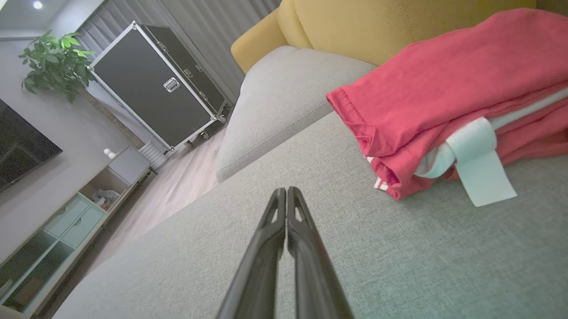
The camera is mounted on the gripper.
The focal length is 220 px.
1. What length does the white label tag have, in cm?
5.5 centimeters
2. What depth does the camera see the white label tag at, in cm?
13.6 centimeters
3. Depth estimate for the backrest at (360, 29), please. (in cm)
59.5 centimeters
